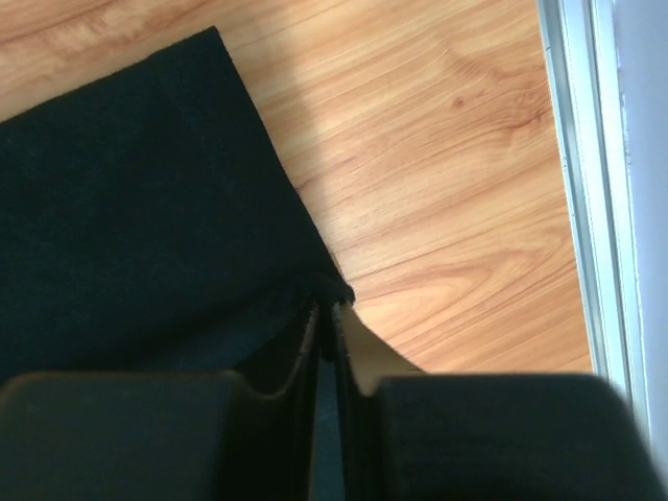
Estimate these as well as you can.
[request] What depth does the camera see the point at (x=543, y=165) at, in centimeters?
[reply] 15.7 cm
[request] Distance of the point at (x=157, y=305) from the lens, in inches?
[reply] 5.7 in
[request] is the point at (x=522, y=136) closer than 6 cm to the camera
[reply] no
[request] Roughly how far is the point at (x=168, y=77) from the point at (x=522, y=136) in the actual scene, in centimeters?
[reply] 12.5 cm
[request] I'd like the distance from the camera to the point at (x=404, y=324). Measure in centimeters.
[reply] 17.1 cm
